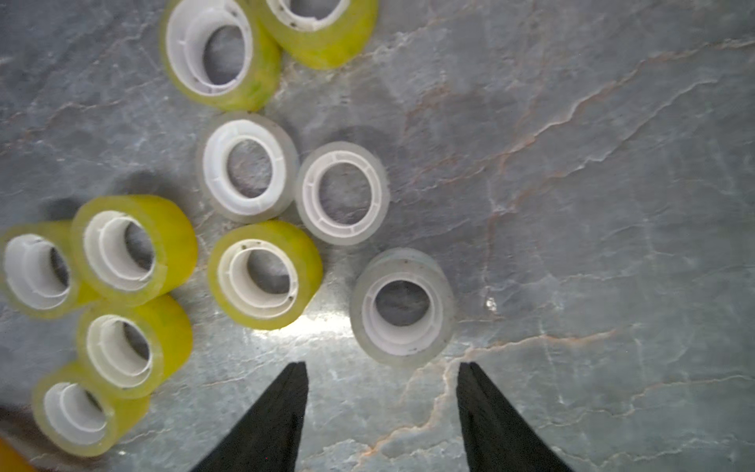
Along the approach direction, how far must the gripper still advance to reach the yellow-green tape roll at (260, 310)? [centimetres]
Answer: It's 3.2 cm.
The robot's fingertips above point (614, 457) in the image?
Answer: Yes.
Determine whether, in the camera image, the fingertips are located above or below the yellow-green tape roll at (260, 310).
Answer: The fingertips appear below the yellow-green tape roll at (260, 310) in the camera image.
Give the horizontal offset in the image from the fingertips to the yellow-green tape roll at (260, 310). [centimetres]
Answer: It comes to 5.6 cm left.
